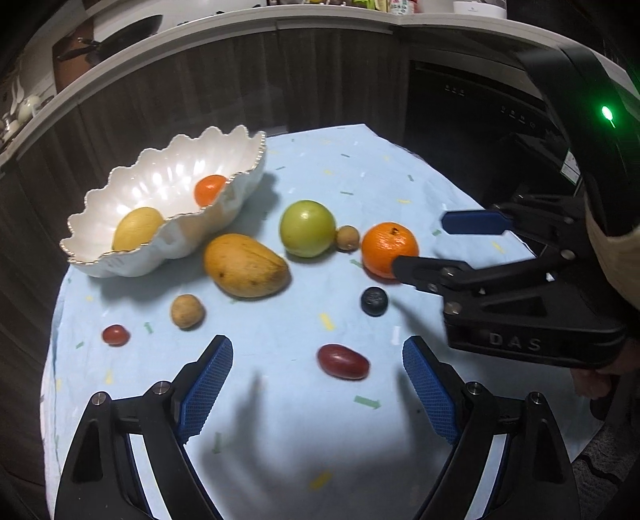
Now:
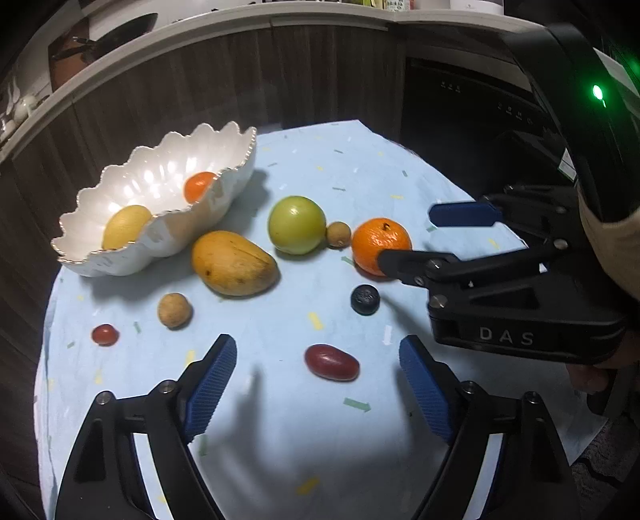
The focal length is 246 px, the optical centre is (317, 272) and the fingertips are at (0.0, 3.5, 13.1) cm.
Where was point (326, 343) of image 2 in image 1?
[338, 343]
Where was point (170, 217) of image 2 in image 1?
[183, 220]
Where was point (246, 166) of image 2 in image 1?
[257, 169]
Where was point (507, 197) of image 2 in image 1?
[517, 205]
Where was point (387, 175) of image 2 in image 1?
[394, 180]
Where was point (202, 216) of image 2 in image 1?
[214, 219]
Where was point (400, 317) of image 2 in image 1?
[407, 319]
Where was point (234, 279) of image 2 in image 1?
[247, 281]
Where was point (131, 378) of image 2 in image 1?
[143, 378]
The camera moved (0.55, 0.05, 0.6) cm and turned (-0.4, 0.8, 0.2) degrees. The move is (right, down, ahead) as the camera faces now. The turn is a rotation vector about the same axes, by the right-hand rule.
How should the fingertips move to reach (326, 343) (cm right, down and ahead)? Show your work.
Same point in image 1: (338, 343)
Lens distortion: small
With the camera's turn undone = (338, 343) rotated by (0.4, -0.8, -0.2) degrees = (335, 341)
Shift in x = 335 - 326 = 9 px, too small to triangulate
Depth by eye ≈ 15.5 cm
Right of the camera = (x - centre x) · depth / focal length = (326 - 317) · 15.5 / 246 = 0.6 cm
Down from the camera = (y - centre y) · depth / focal length = (343 - 272) · 15.5 / 246 = 4.5 cm
From the fingertips = (right, down, depth) - fingertips = (0.6, 4.5, 15.5) - (0.0, 3.5, 13.1) = (0.6, 1.0, 2.4) cm
Between the fingers? no
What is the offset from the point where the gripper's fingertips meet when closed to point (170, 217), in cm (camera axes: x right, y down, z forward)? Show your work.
Same point in image 1: (183, 220)
Lens distortion: too large to triangulate
Depth by eye ≈ 15.4 cm
Right of the camera ≈ -10.8 cm
Down from the camera ≈ -4.1 cm
From the fingertips = (right, down, depth) - fingertips = (-10.8, -4.1, 15.4) - (0.0, 3.5, 13.1) = (-10.8, -7.6, 2.3) cm
Between the fingers? no
